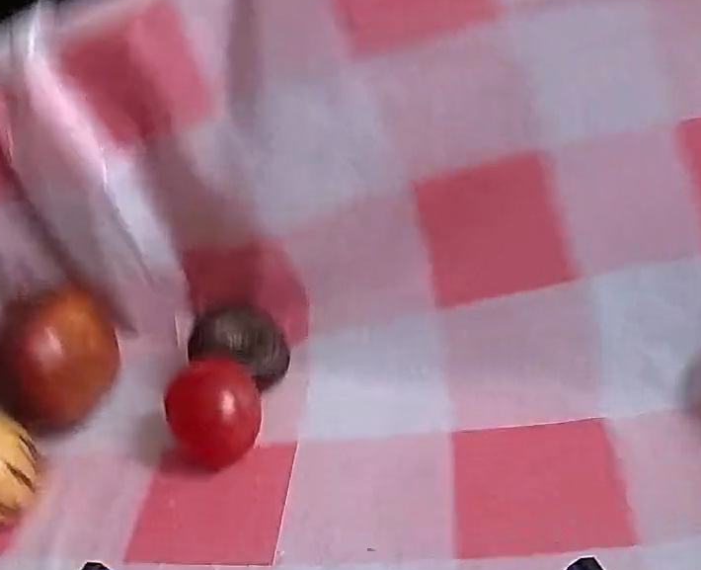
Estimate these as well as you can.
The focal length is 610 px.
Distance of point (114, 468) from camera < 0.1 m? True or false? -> False.
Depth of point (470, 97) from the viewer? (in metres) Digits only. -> 0.212
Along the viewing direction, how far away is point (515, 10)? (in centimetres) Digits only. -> 19.6
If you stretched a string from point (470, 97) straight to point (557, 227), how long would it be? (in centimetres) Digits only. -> 5.8
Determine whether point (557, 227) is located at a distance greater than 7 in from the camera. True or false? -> True.
